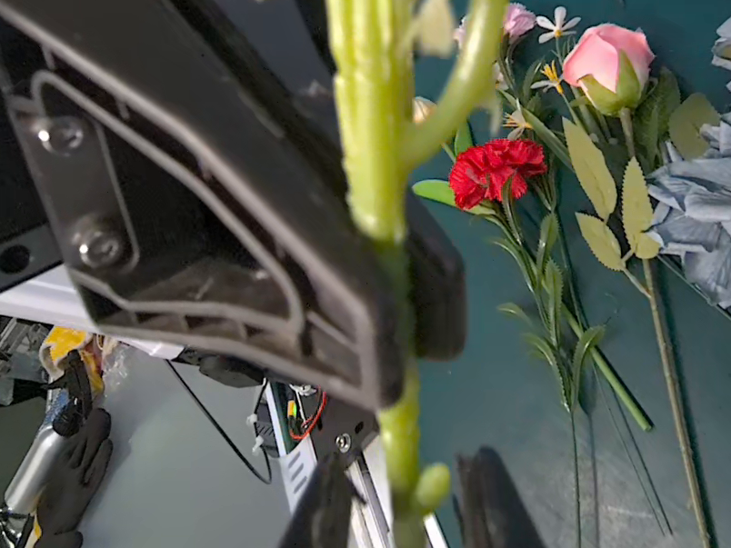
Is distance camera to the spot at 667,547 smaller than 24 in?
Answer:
Yes.
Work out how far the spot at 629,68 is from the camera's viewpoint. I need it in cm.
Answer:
Its depth is about 39.0 cm.
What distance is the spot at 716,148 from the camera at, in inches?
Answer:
Roughly 12.3 in from the viewpoint.
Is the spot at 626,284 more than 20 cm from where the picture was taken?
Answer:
Yes.
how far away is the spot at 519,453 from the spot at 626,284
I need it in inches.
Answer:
My estimate is 4.9 in.
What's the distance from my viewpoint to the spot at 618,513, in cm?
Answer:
Close to 36.7 cm.
